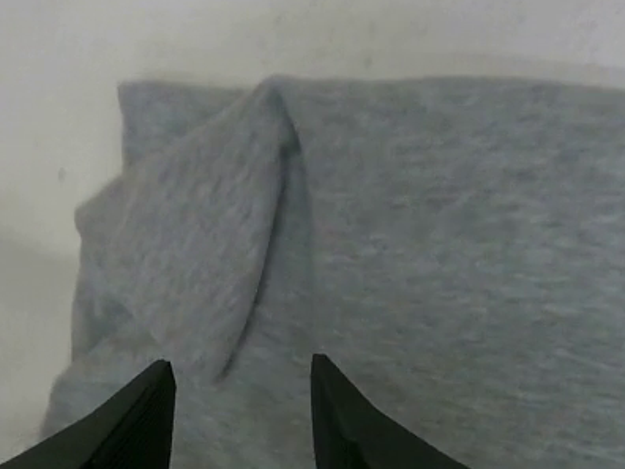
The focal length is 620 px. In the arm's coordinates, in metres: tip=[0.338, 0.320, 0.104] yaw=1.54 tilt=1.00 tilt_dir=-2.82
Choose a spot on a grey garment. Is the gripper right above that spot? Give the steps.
Grey garment: at (488, 245)
Where the gripper would land: (359, 351)
Gap right in the picture ≈ 0.050 m
Gap up in the picture ≈ 0.032 m
Picture right, in the arm's axes = (cos(yaw), sin(yaw)) = (cos(1.54), sin(1.54)) = (0.031, 1.000)
Picture up, in the arm's axes = (-sin(yaw), cos(yaw)) = (-1.000, 0.031)
Move = gap right × picture right + gap up × picture up = 0.050 × (0.031, 1.000) + 0.032 × (-1.000, 0.031) = (-0.030, 0.051) m
Goal = tip + move = (0.338, 0.320) + (-0.030, 0.051) = (0.308, 0.371) m
Length of the move = √((-0.030)² + 0.051²) = 0.059 m
Lined up (within 0.02 m)? 0.059 ≥ 0.02, so no
